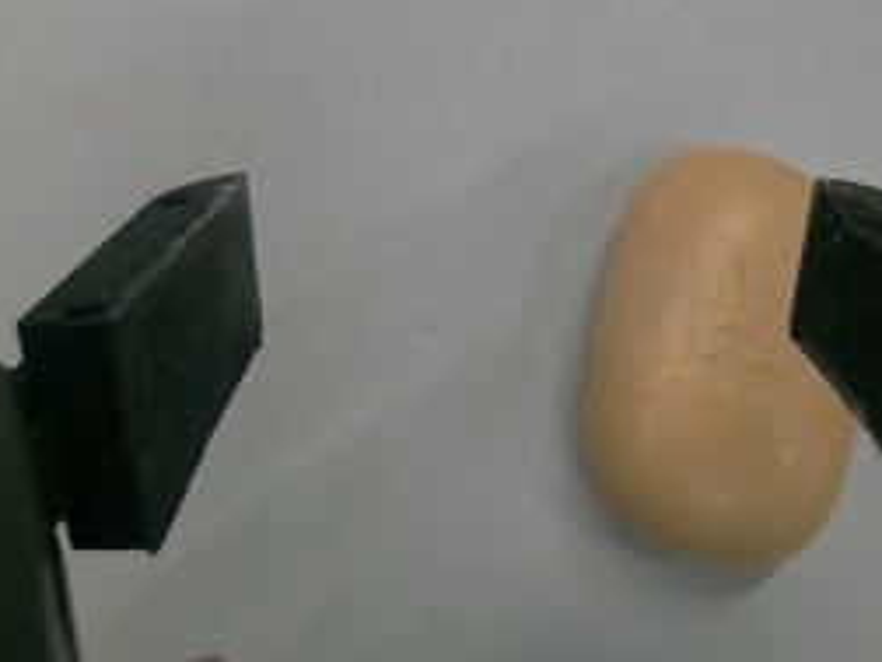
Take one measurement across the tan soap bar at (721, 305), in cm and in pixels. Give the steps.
Physical span ≈ 8.8 cm
Opposite edges: (721, 152), (721, 558)
Span in pixels = 558 - 152 = 406 px
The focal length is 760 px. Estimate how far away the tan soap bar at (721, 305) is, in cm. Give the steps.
Distance from the camera = focal length × physical span / span in pixels = 760 × 8.8 / 406 = 16.5 cm
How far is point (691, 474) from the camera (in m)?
0.149
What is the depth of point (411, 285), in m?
0.181
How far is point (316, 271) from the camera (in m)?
0.180
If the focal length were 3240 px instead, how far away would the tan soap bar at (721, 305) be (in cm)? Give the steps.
Distance from the camera = focal length × physical span / span in pixels = 3240 × 8.8 / 406 = 70.2 cm
